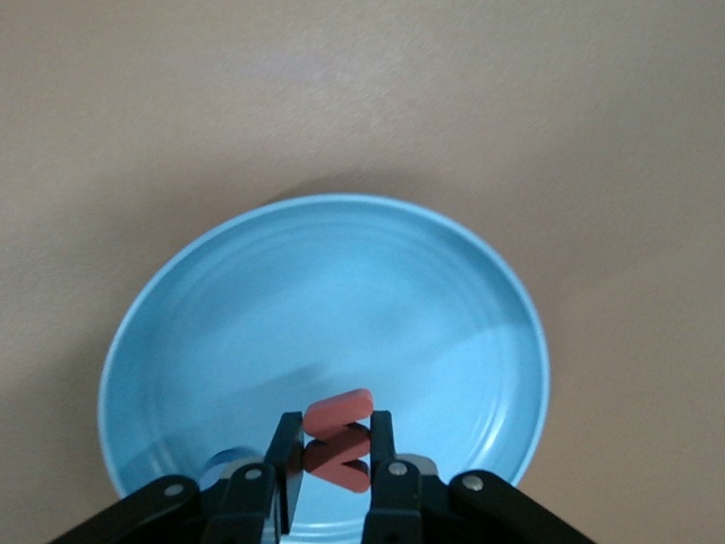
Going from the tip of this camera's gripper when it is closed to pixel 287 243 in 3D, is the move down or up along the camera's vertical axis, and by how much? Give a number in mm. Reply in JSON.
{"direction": "up", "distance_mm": 73}

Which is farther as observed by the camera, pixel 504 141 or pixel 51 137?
pixel 504 141

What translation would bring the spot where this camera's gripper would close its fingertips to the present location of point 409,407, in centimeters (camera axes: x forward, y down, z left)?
(5.5, 0.7, -3.3)

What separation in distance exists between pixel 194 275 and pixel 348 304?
6.8 cm

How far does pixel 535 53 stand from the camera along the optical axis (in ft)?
0.628

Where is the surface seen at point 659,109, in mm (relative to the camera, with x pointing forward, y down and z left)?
(207, -78, -141)

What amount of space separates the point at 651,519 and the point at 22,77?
400mm

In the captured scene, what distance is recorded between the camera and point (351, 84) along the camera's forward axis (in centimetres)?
18.3

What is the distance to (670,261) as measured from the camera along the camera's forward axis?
22.9cm

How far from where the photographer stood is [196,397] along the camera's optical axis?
0.659ft

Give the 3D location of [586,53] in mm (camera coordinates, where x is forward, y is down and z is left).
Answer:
(195, -99, -99)

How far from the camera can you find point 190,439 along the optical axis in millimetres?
205

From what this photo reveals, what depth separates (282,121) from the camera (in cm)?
18.2

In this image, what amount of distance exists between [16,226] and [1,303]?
0.112 ft

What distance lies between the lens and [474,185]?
0.662 feet

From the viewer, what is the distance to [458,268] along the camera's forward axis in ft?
0.644

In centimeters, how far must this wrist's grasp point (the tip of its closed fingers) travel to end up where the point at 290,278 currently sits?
6.9

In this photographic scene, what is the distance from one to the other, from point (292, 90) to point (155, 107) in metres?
0.055

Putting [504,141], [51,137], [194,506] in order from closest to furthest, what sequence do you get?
[194,506]
[51,137]
[504,141]

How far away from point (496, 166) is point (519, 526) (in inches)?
6.00

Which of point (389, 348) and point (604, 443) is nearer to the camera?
point (389, 348)

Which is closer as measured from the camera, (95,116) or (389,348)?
(95,116)

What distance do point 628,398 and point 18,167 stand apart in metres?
0.316

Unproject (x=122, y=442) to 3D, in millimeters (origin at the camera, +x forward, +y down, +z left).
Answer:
(186, 72, 103)

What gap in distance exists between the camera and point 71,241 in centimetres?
18.1

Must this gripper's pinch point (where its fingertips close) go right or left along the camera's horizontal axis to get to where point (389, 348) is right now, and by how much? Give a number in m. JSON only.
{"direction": "right", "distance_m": 0.022}

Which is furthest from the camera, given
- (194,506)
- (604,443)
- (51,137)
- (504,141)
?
(604,443)
